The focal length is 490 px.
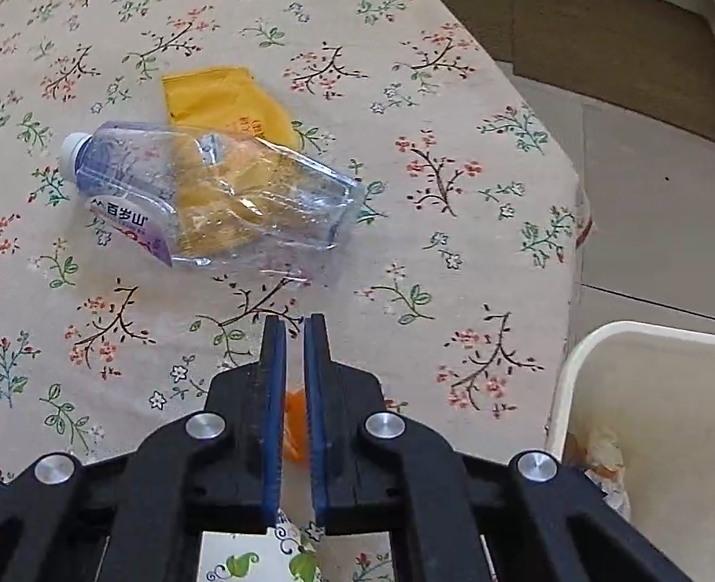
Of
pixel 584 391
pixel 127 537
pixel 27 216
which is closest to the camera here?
pixel 127 537

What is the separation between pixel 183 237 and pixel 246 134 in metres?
0.07

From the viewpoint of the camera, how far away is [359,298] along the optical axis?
0.26m

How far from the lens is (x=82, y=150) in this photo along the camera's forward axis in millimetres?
237

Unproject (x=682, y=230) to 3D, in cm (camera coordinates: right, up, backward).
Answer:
(46.6, 6.3, -57.5)

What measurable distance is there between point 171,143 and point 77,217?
80mm

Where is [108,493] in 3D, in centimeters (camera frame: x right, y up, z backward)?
(-3.8, -3.4, -6.6)

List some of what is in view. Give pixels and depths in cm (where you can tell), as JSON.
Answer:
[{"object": "bottle", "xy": [217, 196], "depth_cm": 24.4}, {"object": "peel", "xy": [296, 424]}]

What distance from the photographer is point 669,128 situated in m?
0.64

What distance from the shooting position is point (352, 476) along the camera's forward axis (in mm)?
76

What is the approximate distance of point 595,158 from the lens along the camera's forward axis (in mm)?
611

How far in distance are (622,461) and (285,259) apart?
0.42 meters

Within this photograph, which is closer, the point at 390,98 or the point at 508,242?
the point at 508,242

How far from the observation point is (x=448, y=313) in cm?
25.2

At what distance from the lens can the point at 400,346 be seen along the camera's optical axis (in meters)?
0.25

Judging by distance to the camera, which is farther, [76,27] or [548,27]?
[548,27]

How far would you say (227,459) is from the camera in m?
0.08

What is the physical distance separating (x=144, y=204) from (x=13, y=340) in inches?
4.80
